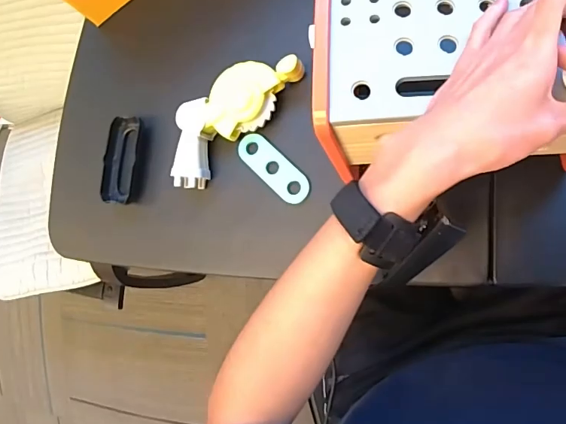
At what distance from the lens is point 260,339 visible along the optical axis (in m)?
0.301

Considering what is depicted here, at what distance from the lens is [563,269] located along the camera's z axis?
0.432 m

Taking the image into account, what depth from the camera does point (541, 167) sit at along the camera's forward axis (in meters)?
0.433

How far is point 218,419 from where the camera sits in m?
0.312

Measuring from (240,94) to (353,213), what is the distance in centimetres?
27.9

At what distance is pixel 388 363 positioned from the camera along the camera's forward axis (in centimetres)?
53.5

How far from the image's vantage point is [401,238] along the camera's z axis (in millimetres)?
280

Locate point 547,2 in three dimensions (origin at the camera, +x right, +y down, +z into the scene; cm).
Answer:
(16.3, -14.0, 24.1)

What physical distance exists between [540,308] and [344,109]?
1.260 ft

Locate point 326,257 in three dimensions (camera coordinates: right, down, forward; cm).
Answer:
(2.7, 2.8, 28.9)

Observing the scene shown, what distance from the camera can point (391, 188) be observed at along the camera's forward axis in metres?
0.275

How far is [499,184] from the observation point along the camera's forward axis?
1.474 feet

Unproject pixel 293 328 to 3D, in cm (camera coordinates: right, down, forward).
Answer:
(0.5, 7.4, 29.1)

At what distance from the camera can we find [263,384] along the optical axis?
293 mm
